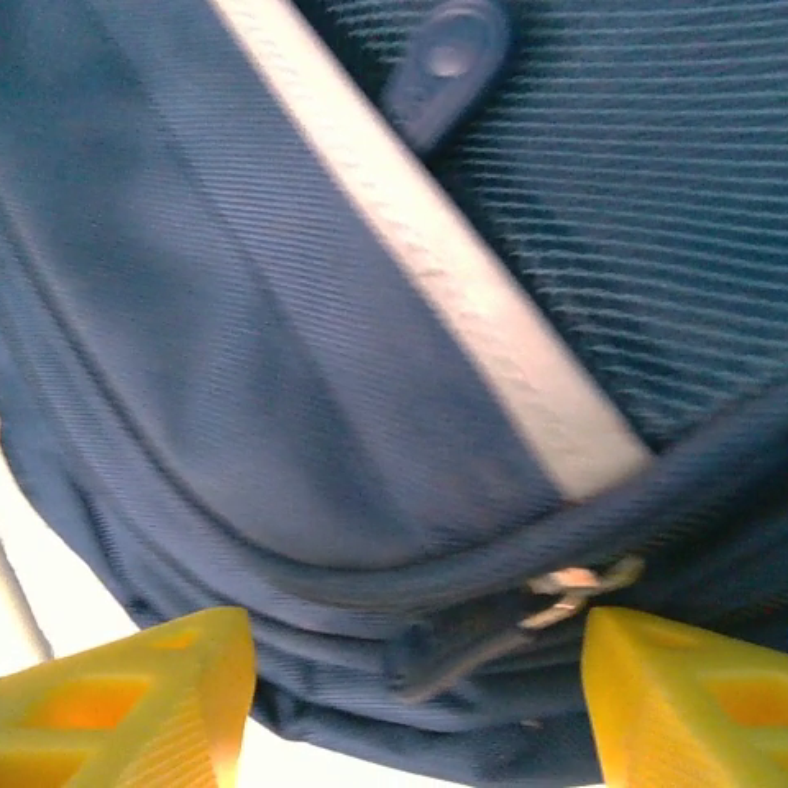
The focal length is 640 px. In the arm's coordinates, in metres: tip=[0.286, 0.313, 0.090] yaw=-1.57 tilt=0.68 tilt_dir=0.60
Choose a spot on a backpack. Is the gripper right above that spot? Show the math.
Backpack: pixel (501, 376)
Where the gripper would land: (424, 630)
Error right in the picture ≈ 0.017 m
Error up in the picture ≈ 0.036 m
Picture right, in the arm's axes = (cos(yaw), sin(yaw)) = (cos(-1.57), sin(-1.57)) = (0.001, -1.000)
Picture up, in the arm's axes = (-sin(yaw), cos(yaw)) = (1.000, 0.001)
Move = error right × picture right + error up × picture up = 0.017 × (0.001, -1.000) + 0.036 × (1.000, 0.001) = (0.036, -0.017) m
Goal = tip + move = (0.286, 0.313) + (0.036, -0.017) = (0.322, 0.296) m
Distance to move = √(0.036² + (-0.017)²) = 0.040 m
Lined up (within 0.02 m)? 0.040 ≥ 0.02, so no
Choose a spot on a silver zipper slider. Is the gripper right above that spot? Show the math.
Silver zipper slider: pixel (575, 583)
Where the gripper would land: (424, 630)
Error right in the picture ≈ 0.023 m
Error up in the picture ≈ 0.010 m
Picture right, in the arm's axes = (cos(yaw), sin(yaw)) = (cos(-1.57), sin(-1.57)) = (0.001, -1.000)
Picture up, in the arm's axes = (-sin(yaw), cos(yaw)) = (1.000, 0.001)
Move = error right × picture right + error up × picture up = 0.023 × (0.001, -1.000) + 0.010 × (1.000, 0.001) = (0.010, -0.023) m
Goal = tip + move = (0.286, 0.313) + (0.010, -0.023) = (0.296, 0.290) m
Distance to move = √(0.010² + (-0.023)²) = 0.025 m
Lined up (within 0.02 m)? 0.025 ≥ 0.02, so no
